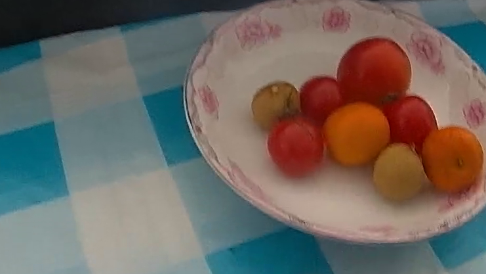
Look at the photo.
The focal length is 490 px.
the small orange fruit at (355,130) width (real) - 0.03 metres
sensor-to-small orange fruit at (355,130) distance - 0.24 metres
